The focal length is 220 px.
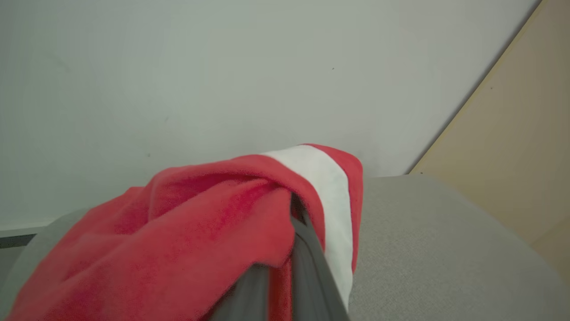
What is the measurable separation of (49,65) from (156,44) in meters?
0.154

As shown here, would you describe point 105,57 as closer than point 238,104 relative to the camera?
Yes

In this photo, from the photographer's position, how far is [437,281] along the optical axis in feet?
0.965

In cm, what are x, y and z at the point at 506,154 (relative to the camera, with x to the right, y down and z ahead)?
(66.0, -7.0, 61.0)

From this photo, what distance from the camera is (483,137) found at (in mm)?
654

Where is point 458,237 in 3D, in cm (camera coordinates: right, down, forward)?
(31.8, 10.8, 38.4)

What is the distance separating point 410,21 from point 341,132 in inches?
11.70

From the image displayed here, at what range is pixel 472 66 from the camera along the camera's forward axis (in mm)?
657

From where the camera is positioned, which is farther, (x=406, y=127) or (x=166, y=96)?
(x=406, y=127)

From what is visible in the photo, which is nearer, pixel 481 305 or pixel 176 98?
pixel 481 305

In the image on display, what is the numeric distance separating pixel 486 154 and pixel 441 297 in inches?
24.26

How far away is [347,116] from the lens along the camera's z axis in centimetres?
60.3

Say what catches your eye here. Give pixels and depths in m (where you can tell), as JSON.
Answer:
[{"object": "red garment", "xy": [200, 232]}, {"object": "seat", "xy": [436, 241], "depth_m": 0.360}]

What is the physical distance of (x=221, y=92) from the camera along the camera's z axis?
0.431 metres

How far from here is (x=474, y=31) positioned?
55.8cm

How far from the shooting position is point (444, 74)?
2.072 feet

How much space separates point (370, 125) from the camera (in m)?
0.668

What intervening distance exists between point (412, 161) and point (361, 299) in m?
0.802
